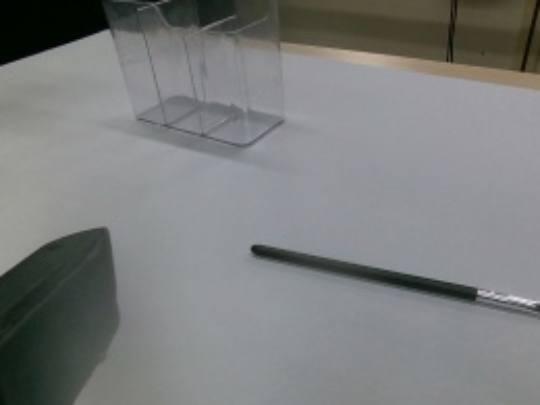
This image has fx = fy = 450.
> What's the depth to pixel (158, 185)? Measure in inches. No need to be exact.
12
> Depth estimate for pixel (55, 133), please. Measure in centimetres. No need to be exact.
40
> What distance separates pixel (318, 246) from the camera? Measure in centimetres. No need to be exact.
24
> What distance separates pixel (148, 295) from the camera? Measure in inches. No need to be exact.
9
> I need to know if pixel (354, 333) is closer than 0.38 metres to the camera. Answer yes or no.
Yes
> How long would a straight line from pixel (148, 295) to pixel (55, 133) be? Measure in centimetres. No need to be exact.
23
